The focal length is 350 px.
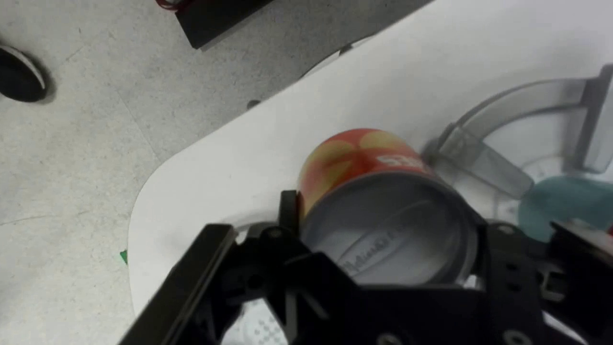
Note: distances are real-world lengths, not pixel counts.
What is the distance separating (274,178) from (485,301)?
149 mm

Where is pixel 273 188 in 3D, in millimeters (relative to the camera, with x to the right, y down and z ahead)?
(-21, 9, 215)

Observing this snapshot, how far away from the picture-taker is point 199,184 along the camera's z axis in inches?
8.87

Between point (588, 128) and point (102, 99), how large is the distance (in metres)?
0.792

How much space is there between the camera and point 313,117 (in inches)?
8.04

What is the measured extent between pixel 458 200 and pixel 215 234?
0.089 metres

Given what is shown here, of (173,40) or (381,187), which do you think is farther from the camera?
(173,40)

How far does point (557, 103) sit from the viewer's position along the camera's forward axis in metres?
0.169

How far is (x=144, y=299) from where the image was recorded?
0.245 meters

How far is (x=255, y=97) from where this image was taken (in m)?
0.669

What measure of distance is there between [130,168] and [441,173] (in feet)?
2.292

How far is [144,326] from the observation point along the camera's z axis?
81mm

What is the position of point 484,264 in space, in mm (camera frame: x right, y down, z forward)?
(49, 25, 97)

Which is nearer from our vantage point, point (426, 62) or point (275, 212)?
point (426, 62)

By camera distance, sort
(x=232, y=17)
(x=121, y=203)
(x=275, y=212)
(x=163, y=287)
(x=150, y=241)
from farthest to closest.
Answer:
(x=121, y=203)
(x=232, y=17)
(x=150, y=241)
(x=275, y=212)
(x=163, y=287)

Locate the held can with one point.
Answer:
(388, 209)

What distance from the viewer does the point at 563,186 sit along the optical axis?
16.1cm

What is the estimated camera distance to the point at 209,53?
0.671 m
